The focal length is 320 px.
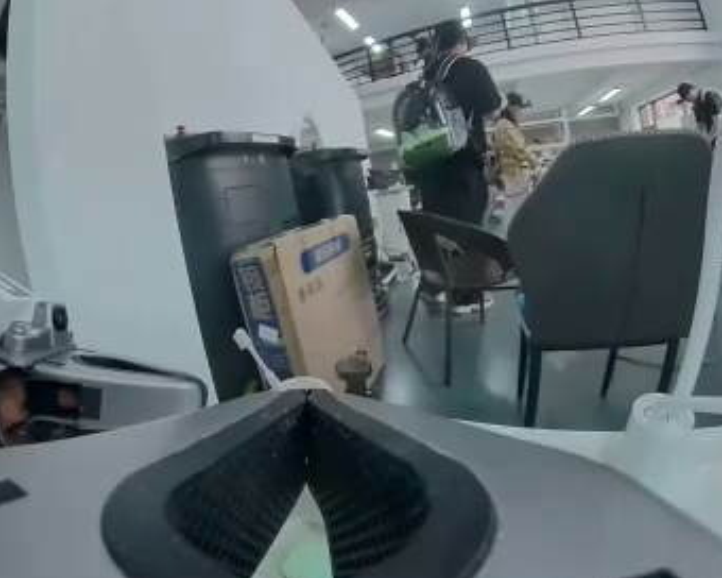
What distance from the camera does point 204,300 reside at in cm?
84.7

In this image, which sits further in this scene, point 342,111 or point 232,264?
point 342,111

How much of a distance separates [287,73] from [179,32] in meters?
1.19

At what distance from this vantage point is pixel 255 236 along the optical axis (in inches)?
38.43

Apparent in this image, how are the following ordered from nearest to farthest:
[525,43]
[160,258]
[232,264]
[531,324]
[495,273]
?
[160,258] → [531,324] → [232,264] → [495,273] → [525,43]

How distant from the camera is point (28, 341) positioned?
13.5 centimetres

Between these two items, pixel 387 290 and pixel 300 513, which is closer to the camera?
pixel 300 513

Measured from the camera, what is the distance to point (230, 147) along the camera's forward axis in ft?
2.77

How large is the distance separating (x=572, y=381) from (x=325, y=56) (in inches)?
141.61

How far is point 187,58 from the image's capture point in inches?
52.43

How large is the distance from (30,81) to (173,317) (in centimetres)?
46.7

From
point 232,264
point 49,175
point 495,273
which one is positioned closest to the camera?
point 49,175

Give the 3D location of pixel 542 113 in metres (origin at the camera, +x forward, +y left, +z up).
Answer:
(4.831, -3.273, 2.890)

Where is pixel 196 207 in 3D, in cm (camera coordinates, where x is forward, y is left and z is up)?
(81.4, 46.6, 22.5)

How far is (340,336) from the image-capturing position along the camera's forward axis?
3.497ft

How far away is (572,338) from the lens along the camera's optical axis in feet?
2.08

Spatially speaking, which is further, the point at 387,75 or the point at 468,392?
the point at 387,75

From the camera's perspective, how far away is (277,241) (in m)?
0.79

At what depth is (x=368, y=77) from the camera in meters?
5.10

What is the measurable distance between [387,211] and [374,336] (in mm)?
2091

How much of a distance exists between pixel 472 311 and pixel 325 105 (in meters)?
2.46

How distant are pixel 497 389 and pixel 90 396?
1300 mm

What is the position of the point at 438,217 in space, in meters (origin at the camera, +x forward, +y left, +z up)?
(1.133, -0.281, 0.248)
